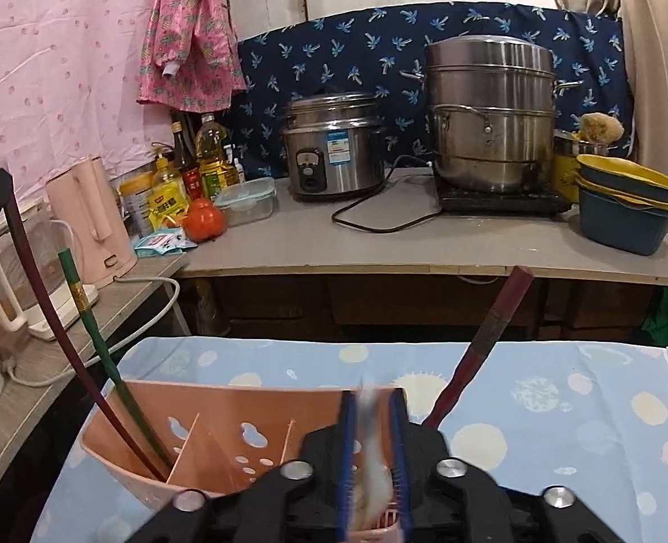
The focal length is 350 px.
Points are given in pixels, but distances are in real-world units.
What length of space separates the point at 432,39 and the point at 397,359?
0.891 metres

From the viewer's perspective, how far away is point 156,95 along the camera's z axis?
2.740ft

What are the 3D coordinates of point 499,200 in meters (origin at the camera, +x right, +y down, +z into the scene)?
(0.317, -0.146, 0.622)

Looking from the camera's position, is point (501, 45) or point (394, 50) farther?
point (394, 50)

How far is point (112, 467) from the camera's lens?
13.2 centimetres

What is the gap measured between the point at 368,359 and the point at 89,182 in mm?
541

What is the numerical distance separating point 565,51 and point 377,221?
758 mm

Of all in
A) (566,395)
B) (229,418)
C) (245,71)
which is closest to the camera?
(229,418)

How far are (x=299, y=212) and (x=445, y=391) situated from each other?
70.8 centimetres

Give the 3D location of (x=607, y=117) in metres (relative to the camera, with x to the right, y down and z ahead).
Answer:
(0.620, -0.396, 0.580)

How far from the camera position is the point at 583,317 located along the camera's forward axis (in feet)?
1.907

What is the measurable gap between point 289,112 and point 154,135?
49.1 centimetres

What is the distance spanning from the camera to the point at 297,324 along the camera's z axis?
2.559 feet

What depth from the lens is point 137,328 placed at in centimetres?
54.4

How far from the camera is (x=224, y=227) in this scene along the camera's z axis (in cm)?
76.3

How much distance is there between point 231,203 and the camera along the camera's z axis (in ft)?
2.496

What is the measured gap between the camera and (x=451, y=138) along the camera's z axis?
0.628 meters

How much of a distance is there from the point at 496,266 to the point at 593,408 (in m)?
0.265

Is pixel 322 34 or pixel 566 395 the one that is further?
pixel 322 34

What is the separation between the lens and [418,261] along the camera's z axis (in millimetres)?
515

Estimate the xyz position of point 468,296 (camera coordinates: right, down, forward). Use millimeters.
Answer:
(250, 44, 620)

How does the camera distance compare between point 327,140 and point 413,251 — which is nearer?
point 413,251

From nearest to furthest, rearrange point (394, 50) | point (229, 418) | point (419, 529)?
point (419, 529) < point (229, 418) < point (394, 50)
